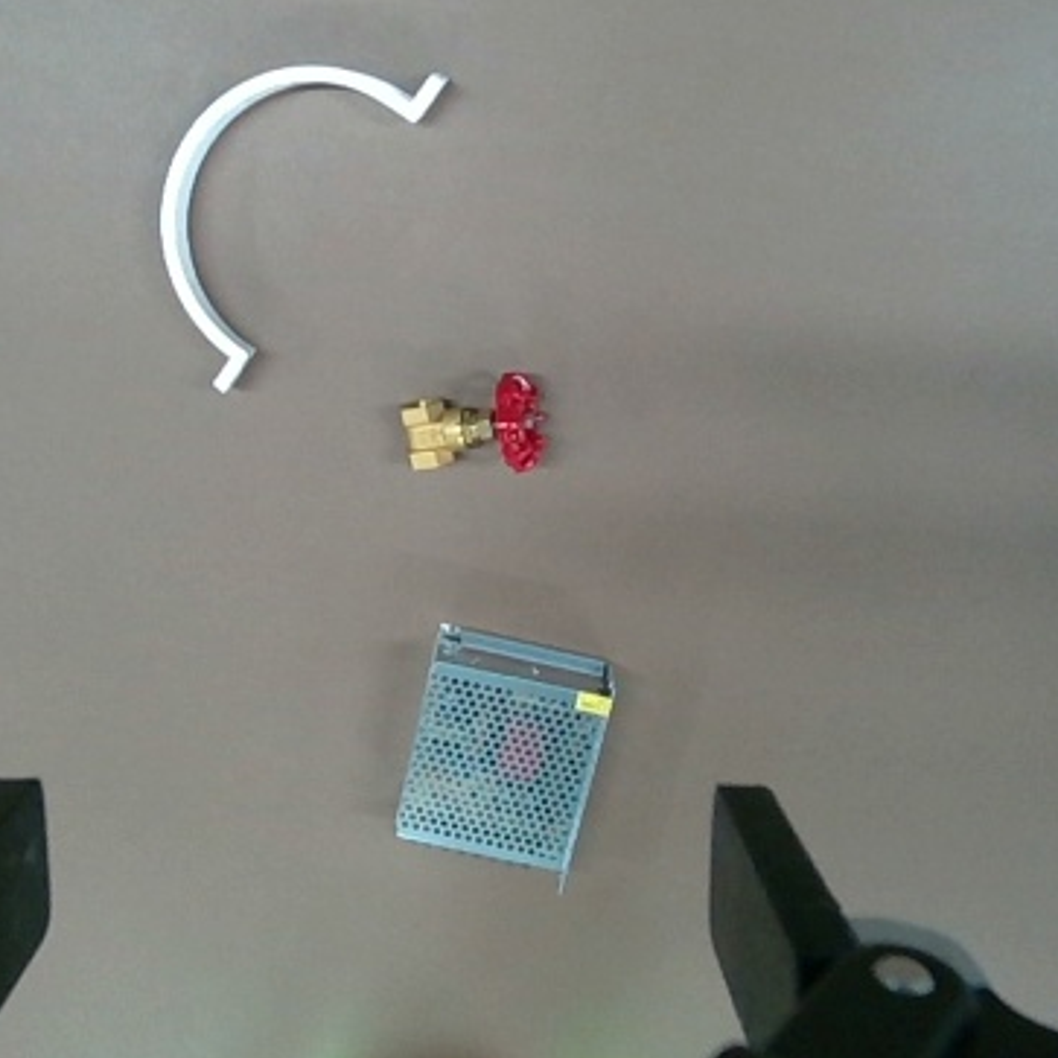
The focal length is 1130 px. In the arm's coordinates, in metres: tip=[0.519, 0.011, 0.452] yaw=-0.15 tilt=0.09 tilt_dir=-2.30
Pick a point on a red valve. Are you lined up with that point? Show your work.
Red valve: at (520, 415)
Where the gripper would land: (472, 397)
Error right in the picture ≈ 0.026 m
Error up in the picture ≈ -0.003 m
Picture right, in the arm's axes = (cos(yaw), sin(yaw)) = (cos(-0.15), sin(-0.15)) = (0.989, -0.149)
Picture up, in the arm's axes = (-sin(yaw), cos(yaw)) = (0.149, 0.989)
Move = error right × picture right + error up × picture up = 0.026 × (0.989, -0.149) + (-0.003) × (0.149, 0.989) = (0.025, -0.007) m
New position = tip + move = (0.519, 0.011) + (0.025, -0.007) = (0.544, 0.004) m
Length of the move = √(0.025² + (-0.007)²) = 0.026 m
Lined up (within 0.02 m)? 0.026 ≥ 0.02, so no
